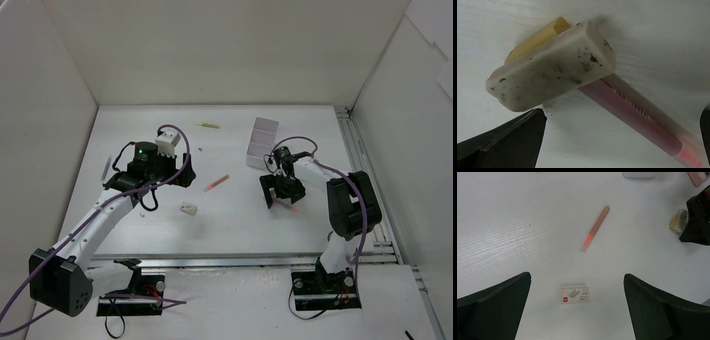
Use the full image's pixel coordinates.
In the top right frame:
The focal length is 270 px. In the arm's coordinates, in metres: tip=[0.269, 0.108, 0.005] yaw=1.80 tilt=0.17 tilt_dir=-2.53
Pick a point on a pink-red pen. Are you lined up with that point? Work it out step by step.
Pink-red pen: pixel (643, 119)
Spot straight below the gripper: (621, 114)
Offset right in the image ≈ 0.013 m
Offset up in the image ≈ 0.001 m
Image right, in the arm's axes = (cos(yaw), sin(yaw)) = (cos(1.80), sin(1.80)) = (-0.227, 0.974)
Image up, in the arm's axes = (-sin(yaw), cos(yaw)) = (-0.974, -0.227)
Move = offset right × image right + offset up × image up = 0.013 × (-0.227, 0.974) + 0.001 × (-0.974, -0.227) = (-0.004, 0.012) m
Goal = tip + move = (0.269, 0.108) + (-0.004, 0.012) = (0.265, 0.120) m
Length of the move = √((-0.004)² + 0.012²) = 0.013 m
Lined up (within 0.02 m)? 0.013 < 0.02, so yes
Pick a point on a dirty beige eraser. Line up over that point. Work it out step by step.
Dirty beige eraser: pixel (552, 66)
Spot straight below the gripper: (621, 114)
Offset right in the image ≈ -0.023 m
Offset up in the image ≈ 0.051 m
Image right, in the arm's axes = (cos(yaw), sin(yaw)) = (cos(1.80), sin(1.80)) = (-0.227, 0.974)
Image up, in the arm's axes = (-sin(yaw), cos(yaw)) = (-0.974, -0.227)
Move = offset right × image right + offset up × image up = -0.023 × (-0.227, 0.974) + 0.051 × (-0.974, -0.227) = (-0.044, -0.034) m
Goal = tip + move = (0.269, 0.108) + (-0.044, -0.034) = (0.225, 0.074) m
Length of the move = √((-0.044)² + (-0.034)²) = 0.056 m
Lined up before the move (within 0.02 m)? 0.056 ≥ 0.02, so no
